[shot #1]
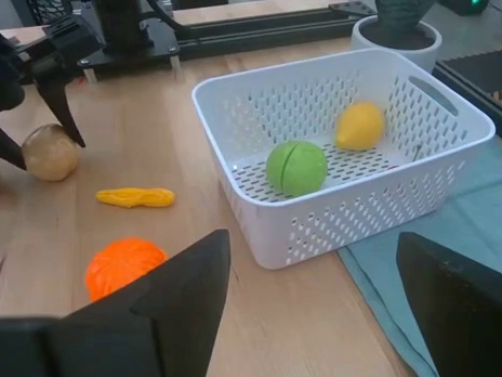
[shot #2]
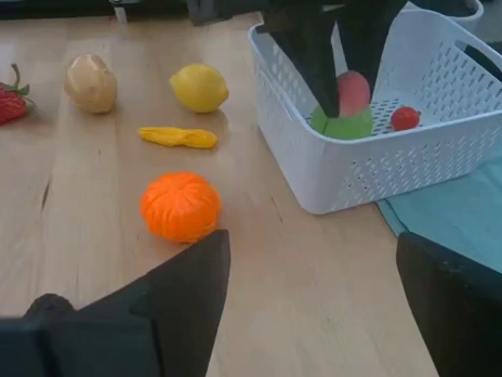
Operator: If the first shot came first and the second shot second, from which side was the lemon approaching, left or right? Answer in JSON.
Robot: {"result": "right"}
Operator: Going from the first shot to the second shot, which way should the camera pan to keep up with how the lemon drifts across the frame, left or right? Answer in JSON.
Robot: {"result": "left"}
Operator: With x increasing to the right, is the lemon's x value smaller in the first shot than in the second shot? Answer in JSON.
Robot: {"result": "no"}
